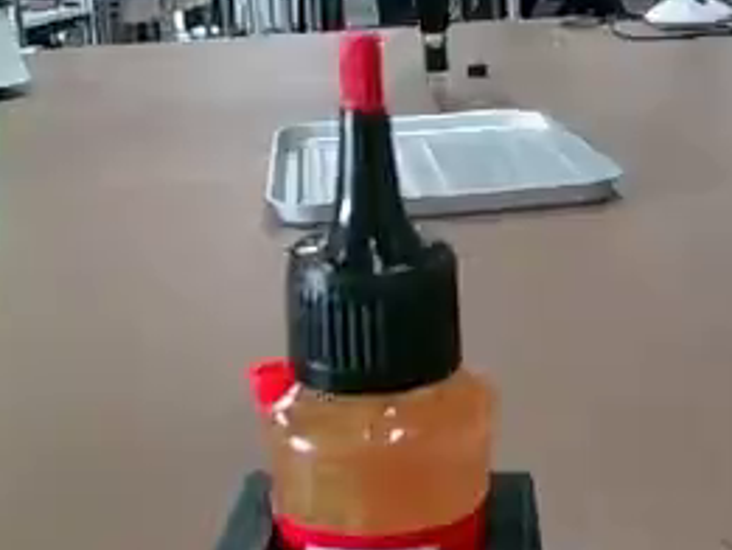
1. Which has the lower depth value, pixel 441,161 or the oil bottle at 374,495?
oil bottle at 374,495
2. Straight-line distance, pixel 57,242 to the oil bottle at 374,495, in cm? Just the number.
48.7
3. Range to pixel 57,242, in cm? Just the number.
58.6
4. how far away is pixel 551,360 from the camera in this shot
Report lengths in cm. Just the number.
38.2
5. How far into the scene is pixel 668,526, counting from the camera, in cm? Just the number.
27.7
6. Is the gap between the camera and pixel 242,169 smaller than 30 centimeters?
no
